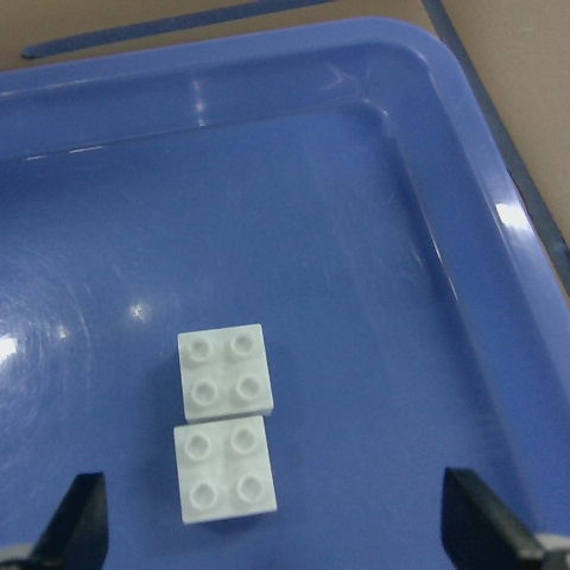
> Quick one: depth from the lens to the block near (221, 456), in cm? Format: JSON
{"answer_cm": 19.0}
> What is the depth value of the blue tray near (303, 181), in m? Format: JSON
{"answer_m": 0.254}
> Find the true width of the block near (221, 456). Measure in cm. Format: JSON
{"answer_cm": 3.1}
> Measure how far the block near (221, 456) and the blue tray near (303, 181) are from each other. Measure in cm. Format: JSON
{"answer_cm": 13.0}
